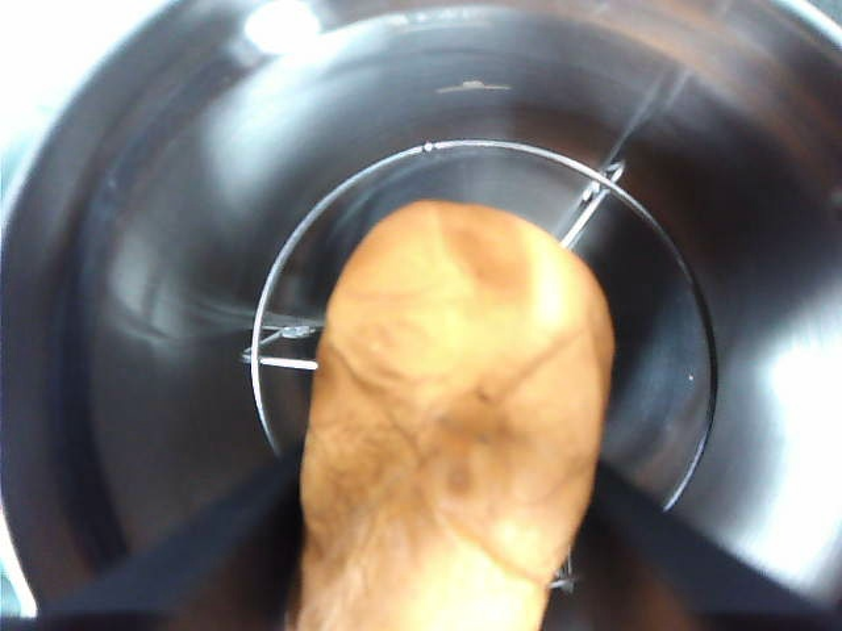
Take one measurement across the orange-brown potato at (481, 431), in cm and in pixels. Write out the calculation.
Physical size ≈ 4.7 cm
Opposite edges: (311, 408), (598, 448)
Size in the image = sqrt((598 - 311)^2 + (448 - 408)^2) = 290 px
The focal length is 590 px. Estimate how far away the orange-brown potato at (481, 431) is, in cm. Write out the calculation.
Distance from the camera = focal length * physical size / size in the image = 590 * 4.7 / 290 = 9.6 cm
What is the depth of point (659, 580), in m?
0.076
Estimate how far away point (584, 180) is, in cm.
16.6
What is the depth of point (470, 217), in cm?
10.2
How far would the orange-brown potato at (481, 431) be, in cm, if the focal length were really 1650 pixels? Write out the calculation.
Distance from the camera = focal length * physical size / size in the image = 1650 * 4.7 / 290 = 26.7 cm
